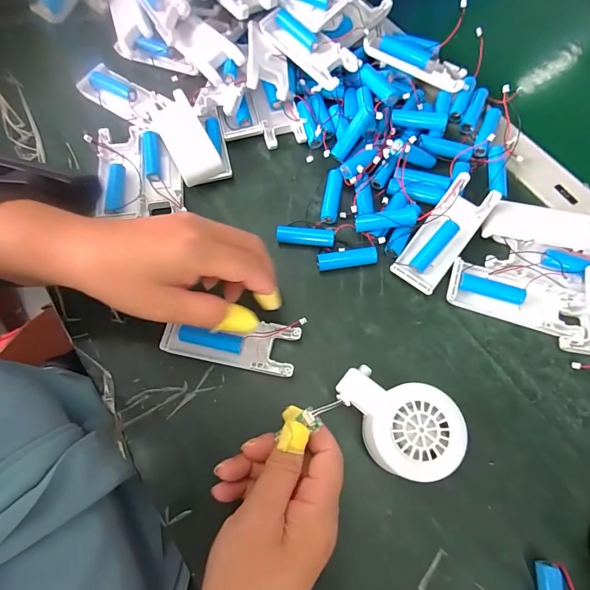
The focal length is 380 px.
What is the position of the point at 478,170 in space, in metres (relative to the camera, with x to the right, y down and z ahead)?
(0.176, -0.119, 0.360)

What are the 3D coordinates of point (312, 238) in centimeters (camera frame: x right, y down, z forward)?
(1.5, -4.9, 32.7)

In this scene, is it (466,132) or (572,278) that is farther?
(466,132)

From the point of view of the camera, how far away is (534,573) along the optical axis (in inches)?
9.72

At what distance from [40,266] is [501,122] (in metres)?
0.407

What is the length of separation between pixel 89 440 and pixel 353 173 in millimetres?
302

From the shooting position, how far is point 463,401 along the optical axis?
0.291 meters

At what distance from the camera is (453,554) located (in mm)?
256

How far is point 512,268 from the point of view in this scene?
1.028ft

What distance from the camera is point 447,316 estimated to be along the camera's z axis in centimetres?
31.1

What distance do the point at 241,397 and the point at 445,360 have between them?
6.51 inches

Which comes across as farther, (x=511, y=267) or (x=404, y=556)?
(x=511, y=267)

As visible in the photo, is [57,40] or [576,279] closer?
[576,279]

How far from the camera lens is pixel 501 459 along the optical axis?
0.274m

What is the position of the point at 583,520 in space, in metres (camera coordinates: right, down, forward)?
(0.198, 0.155, 0.258)

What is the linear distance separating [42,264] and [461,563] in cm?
33.3

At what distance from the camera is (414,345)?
0.305 metres

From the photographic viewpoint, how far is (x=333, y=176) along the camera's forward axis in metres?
0.344

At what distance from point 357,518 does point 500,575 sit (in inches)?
3.91

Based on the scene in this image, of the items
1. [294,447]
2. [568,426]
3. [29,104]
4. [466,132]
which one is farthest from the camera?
[29,104]

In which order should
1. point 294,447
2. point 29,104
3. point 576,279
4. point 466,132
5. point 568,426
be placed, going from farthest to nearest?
point 29,104, point 466,132, point 576,279, point 568,426, point 294,447

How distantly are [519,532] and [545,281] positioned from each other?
0.189m

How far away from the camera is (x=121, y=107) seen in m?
0.389
